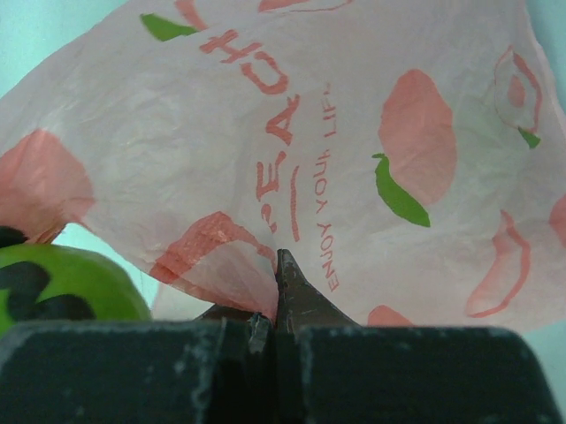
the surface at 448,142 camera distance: 29 cm
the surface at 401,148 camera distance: 29 cm
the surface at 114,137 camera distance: 14 cm
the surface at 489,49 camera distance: 28 cm
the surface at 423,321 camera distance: 30 cm
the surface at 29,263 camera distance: 13 cm
